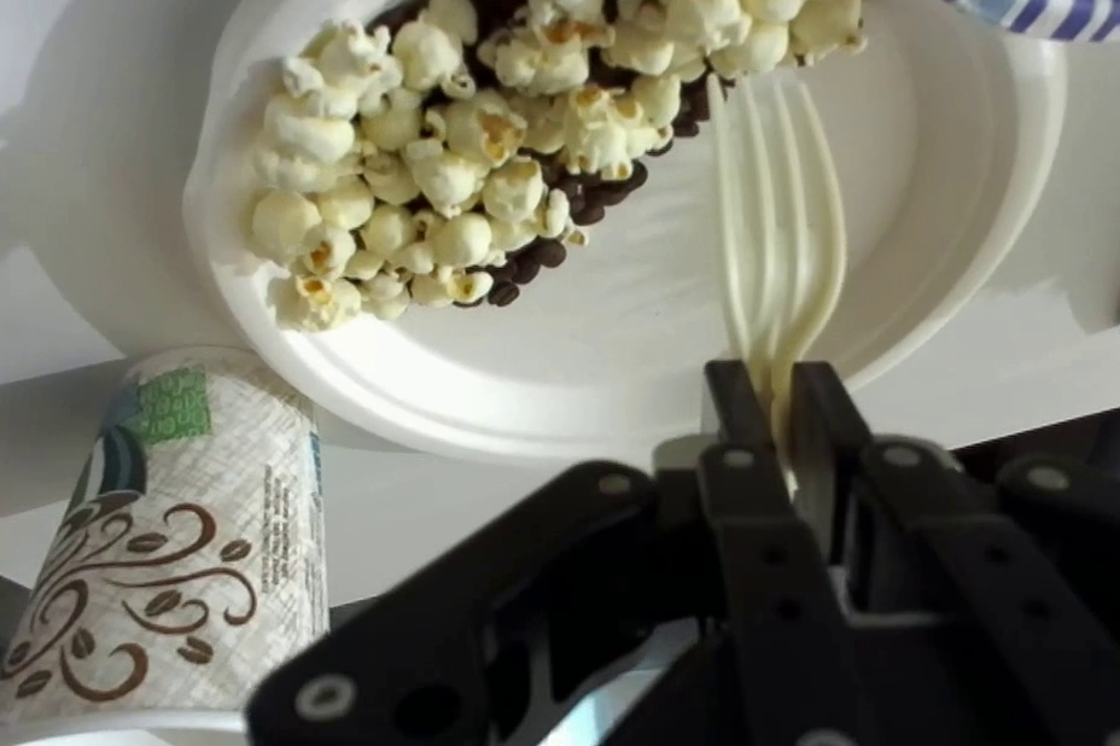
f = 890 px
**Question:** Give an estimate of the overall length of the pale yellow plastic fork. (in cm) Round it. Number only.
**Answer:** 6

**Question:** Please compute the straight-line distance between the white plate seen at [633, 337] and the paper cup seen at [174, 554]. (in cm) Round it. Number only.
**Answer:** 15

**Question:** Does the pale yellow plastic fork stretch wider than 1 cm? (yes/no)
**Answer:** yes

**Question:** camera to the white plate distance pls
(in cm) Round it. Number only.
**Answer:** 30

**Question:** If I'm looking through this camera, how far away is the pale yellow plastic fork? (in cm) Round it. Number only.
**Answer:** 17

